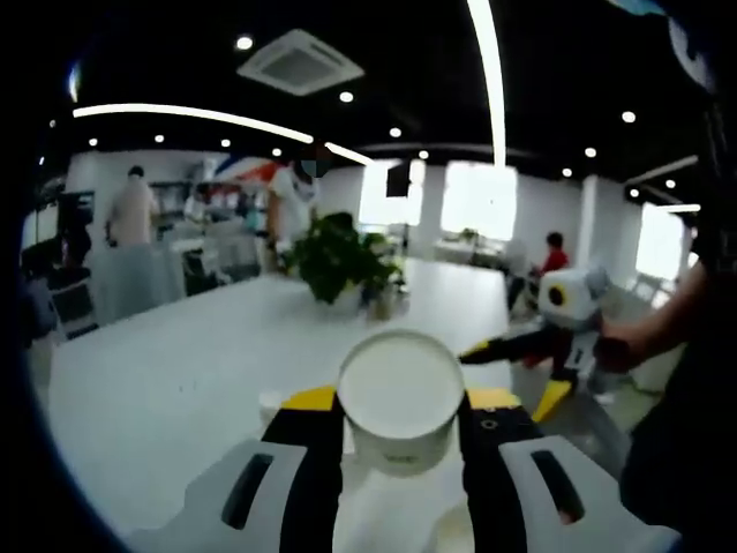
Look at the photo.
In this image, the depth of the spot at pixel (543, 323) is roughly 24.6 cm.
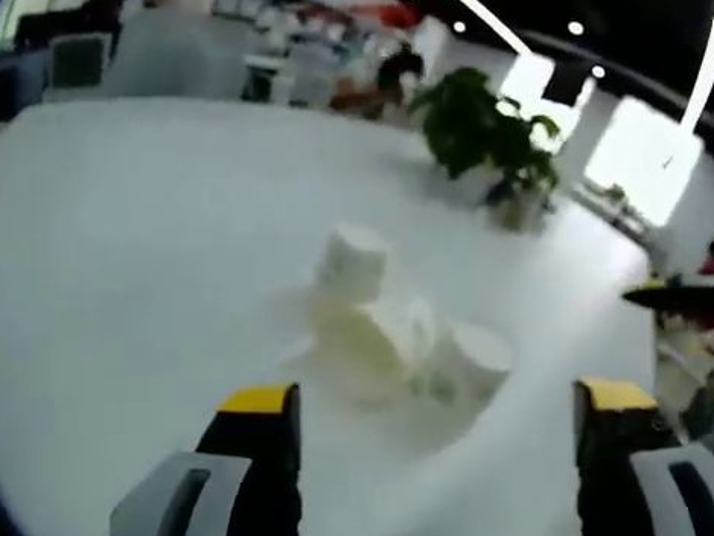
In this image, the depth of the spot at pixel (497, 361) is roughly 18.8 cm.
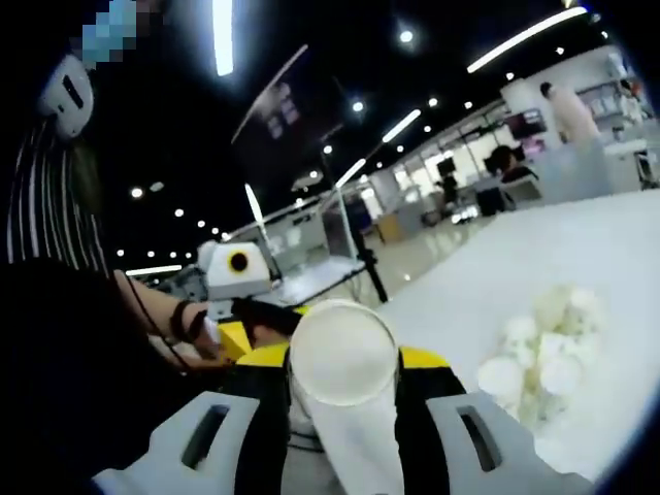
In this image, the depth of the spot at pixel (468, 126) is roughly 406.3 cm.
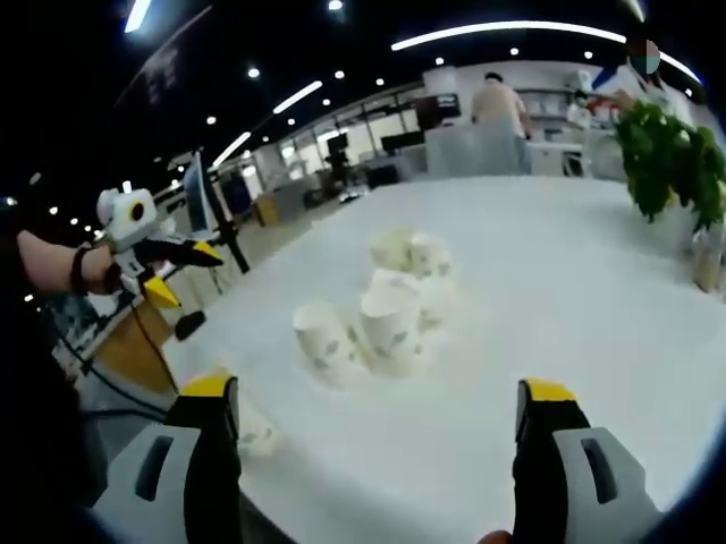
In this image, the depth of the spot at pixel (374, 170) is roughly 434.7 cm.
